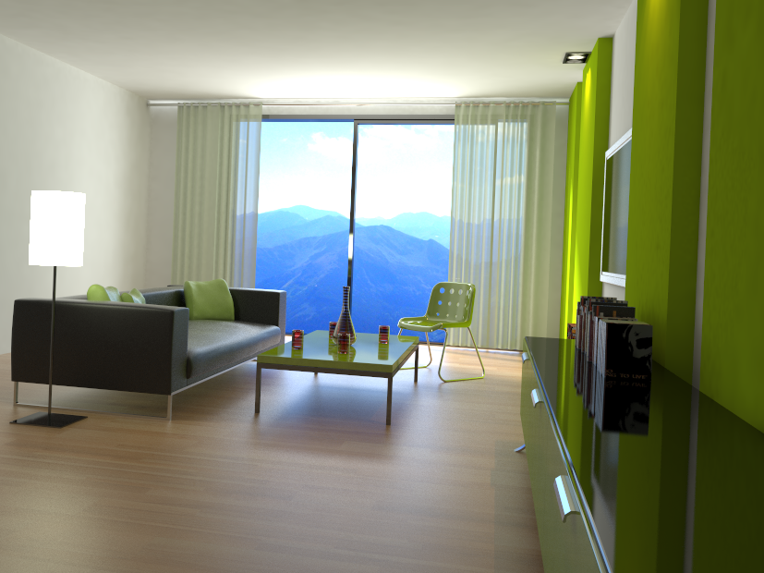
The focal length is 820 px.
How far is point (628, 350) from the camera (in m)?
2.87
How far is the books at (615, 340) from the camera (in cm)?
327.4
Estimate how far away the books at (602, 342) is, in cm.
322.0
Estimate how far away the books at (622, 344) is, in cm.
296.3
